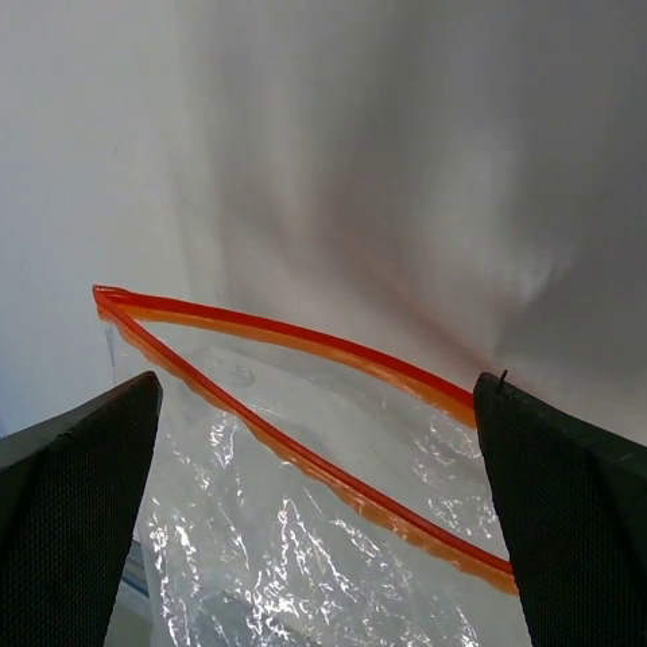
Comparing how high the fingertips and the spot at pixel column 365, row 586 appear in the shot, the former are higher.
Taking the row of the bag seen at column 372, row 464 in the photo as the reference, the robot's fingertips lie above it.
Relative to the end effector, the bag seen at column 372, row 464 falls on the right.
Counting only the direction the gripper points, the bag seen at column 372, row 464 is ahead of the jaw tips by 0.4in.
